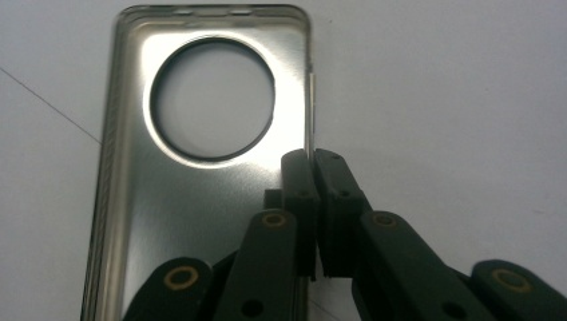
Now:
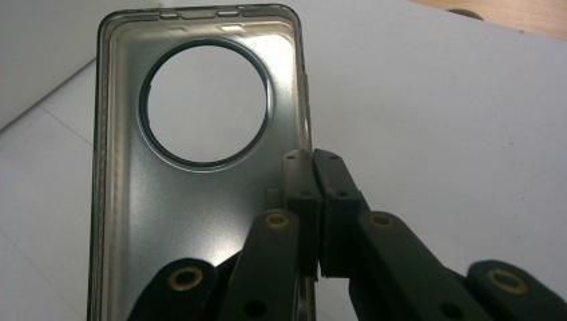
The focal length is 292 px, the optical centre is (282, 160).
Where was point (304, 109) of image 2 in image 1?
moved
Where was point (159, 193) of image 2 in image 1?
moved
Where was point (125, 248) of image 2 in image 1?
moved
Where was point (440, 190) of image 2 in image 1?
[446, 32]
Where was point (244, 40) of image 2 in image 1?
moved
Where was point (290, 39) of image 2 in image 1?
moved
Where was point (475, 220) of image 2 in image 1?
[499, 82]
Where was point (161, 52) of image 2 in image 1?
moved
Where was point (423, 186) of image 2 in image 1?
[416, 26]
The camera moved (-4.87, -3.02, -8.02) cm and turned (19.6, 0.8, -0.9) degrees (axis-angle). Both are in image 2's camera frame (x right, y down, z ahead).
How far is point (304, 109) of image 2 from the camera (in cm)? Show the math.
In image 1: it moved, so can't triangulate
Depth ≈ 10.3 cm
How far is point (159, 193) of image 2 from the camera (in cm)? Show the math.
In image 1: it moved, so can't triangulate
Depth ≈ 9.7 cm
